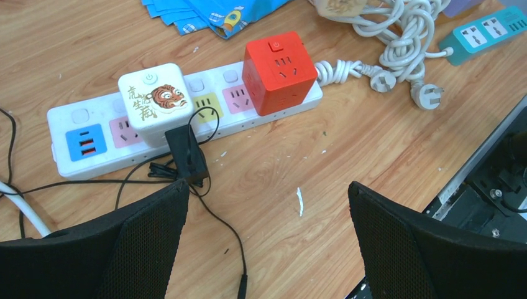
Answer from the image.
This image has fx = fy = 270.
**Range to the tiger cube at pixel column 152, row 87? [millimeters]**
approximately 238 mm

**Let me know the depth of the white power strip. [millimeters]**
approximately 283 mm

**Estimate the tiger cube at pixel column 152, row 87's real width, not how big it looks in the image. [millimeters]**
approximately 55 mm

